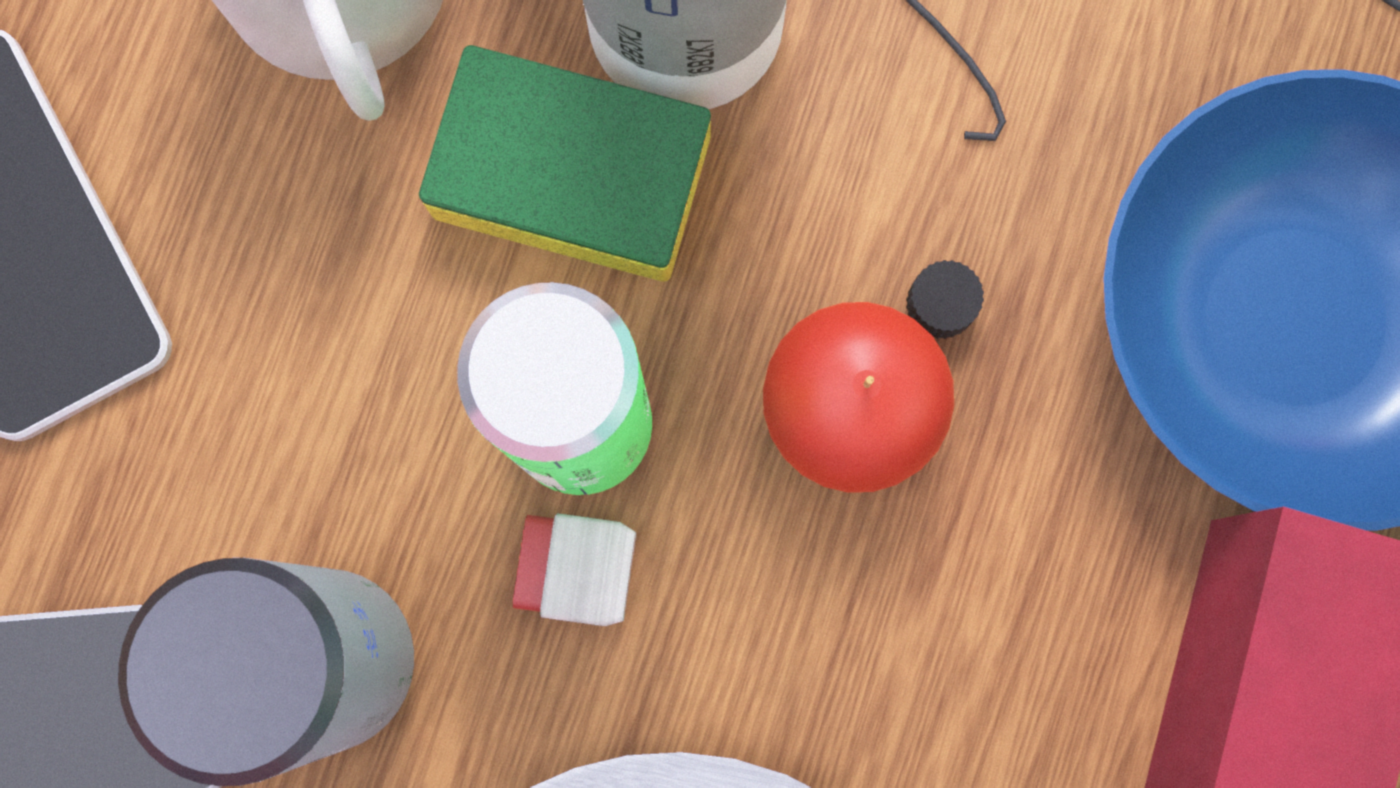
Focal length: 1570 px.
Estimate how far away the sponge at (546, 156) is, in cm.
57.3
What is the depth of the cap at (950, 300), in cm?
58.3
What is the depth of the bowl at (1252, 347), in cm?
56.1
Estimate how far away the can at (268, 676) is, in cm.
45.5
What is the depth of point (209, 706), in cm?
45.4
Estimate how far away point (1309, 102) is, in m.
0.571
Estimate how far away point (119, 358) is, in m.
0.583
